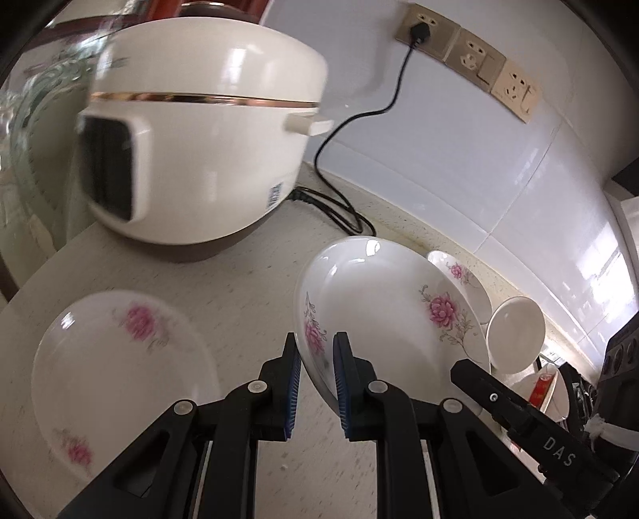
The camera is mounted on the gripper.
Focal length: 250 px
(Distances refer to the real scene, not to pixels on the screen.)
How far is point (445, 157) to point (263, 228)?
=> 0.310 m
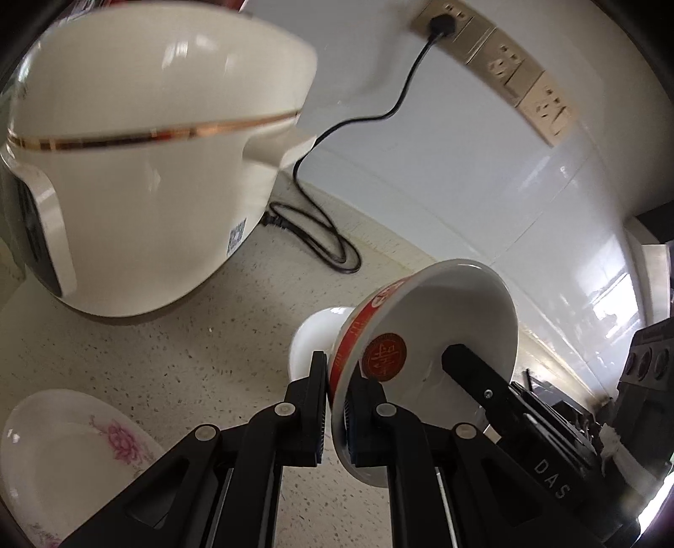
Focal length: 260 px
How far is point (359, 250) to point (465, 109)?
=> 0.255 m
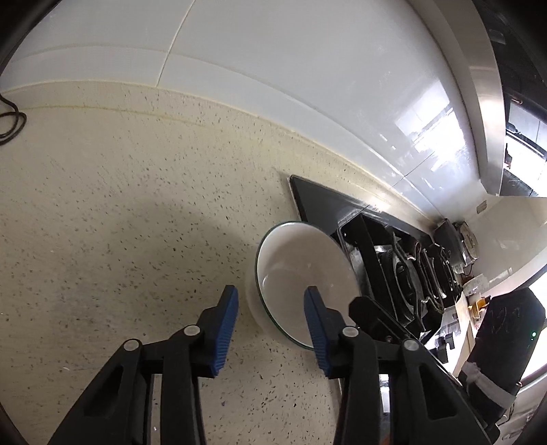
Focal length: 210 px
How far is point (330, 79) to point (190, 164)?
=> 0.238 m
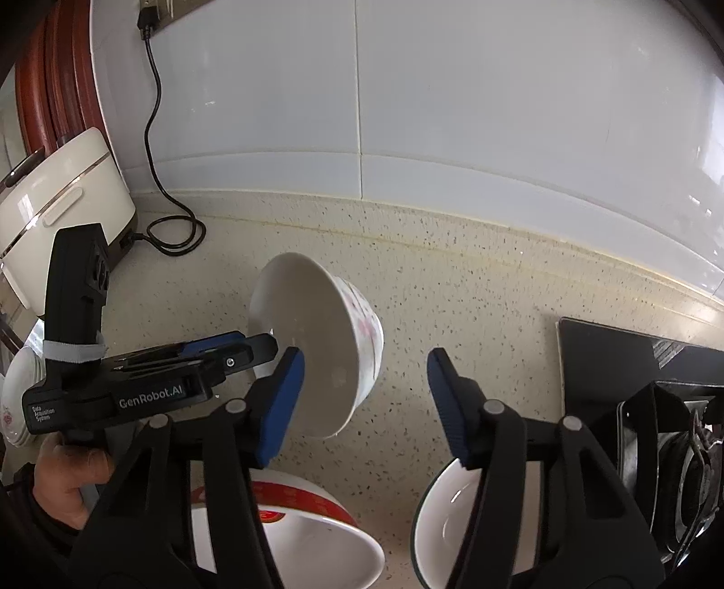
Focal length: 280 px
How far is point (542, 327) to point (294, 123)?
=> 0.315 m
